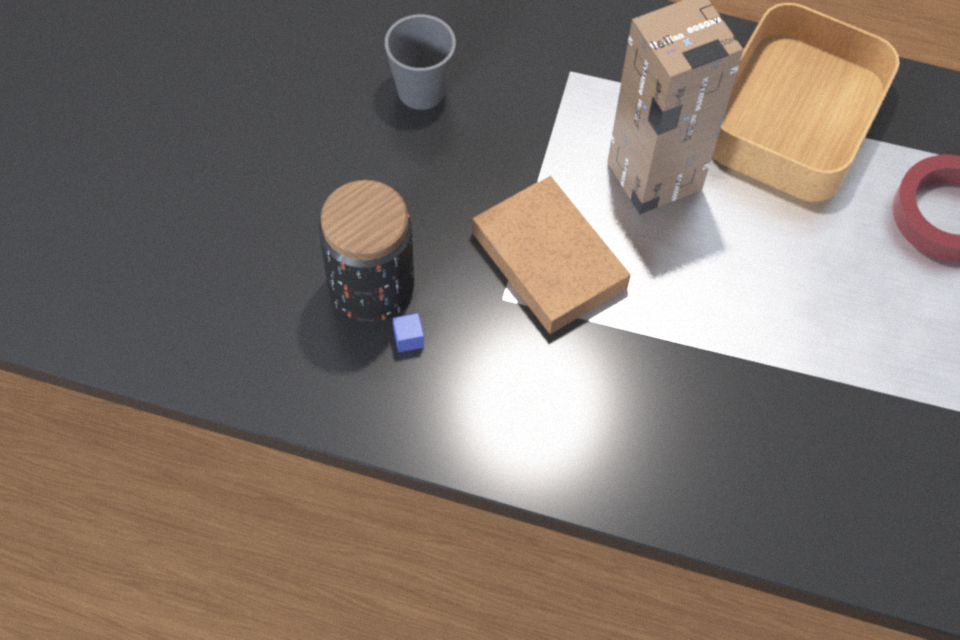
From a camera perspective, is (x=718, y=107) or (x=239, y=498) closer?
(x=718, y=107)

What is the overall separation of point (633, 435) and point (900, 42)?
147.7 centimetres

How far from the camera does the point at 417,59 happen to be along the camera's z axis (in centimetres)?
141.4

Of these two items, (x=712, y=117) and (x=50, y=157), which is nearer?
(x=712, y=117)

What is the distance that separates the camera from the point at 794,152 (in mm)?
1391

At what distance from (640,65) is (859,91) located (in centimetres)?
32.8

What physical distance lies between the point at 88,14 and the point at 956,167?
2.940ft

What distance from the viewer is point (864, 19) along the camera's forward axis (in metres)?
2.48

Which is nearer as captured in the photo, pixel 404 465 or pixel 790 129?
pixel 404 465

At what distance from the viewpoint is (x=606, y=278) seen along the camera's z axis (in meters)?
1.29

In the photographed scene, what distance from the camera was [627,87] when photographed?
1.26m

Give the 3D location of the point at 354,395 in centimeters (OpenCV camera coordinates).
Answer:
(-11.4, 6.8, 126.2)

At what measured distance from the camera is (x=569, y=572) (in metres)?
2.00

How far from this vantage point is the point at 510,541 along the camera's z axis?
2.02m

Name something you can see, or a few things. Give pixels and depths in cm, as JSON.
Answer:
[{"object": "jar", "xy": [367, 250], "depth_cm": 118.6}, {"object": "box", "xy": [550, 254], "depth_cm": 130.2}]

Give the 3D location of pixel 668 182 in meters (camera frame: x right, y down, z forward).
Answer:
(0.179, -0.131, 1.326)

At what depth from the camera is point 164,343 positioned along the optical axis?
4.208ft

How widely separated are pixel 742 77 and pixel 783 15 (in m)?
0.08
